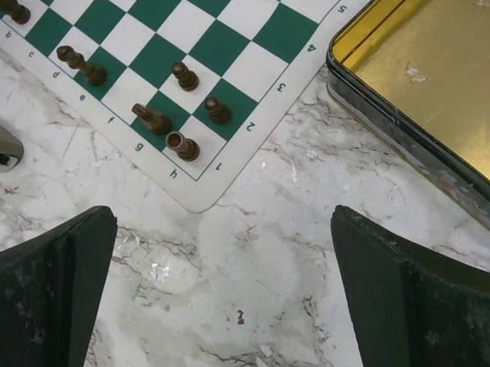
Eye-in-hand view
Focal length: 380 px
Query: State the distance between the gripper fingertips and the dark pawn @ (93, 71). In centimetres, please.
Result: About 21.3 centimeters
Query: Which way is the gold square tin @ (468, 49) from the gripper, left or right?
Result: Right
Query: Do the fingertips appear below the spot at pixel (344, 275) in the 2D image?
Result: No
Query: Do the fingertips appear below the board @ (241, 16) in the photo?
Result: Yes
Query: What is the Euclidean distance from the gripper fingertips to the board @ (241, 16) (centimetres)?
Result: About 20.4 centimeters
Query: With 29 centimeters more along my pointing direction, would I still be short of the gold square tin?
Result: No
